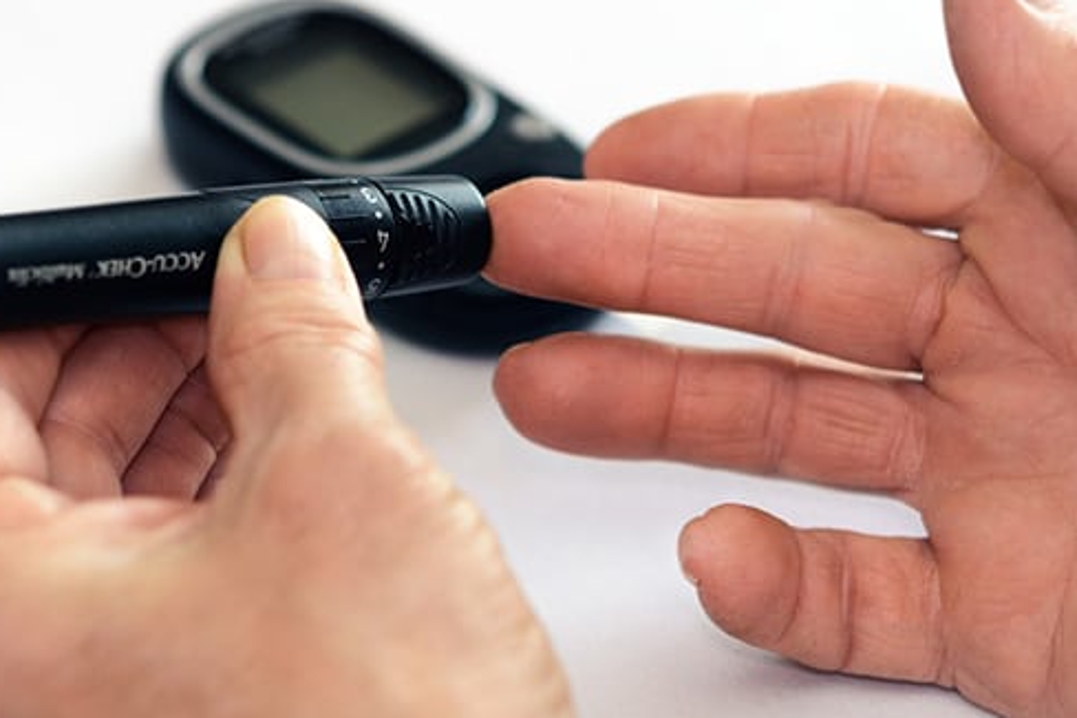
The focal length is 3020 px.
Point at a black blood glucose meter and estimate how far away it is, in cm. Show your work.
Location: (363, 129)
Opposite edges: (199, 32), (592, 314)
Span in the image = sqrt((592 - 199)^2 + (314 - 32)^2) = 484 px
True span: about 8.7 cm
Distance = focal length * true span / span in the image = 3020 * 8.7 / 484 = 54.3 cm
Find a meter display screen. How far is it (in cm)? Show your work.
Location: (340, 87)
Opposite edges: (210, 62), (462, 111)
Span in the image = sqrt((462 - 210)^2 + (111 - 62)^2) = 257 px
True span: about 4.7 cm
Distance = focal length * true span / span in the image = 3020 * 4.7 / 257 = 55.2 cm
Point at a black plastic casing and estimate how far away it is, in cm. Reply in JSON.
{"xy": [107, 257], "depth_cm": 41.5}
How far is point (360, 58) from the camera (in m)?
0.564
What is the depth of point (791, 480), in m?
0.490
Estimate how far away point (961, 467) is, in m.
0.472
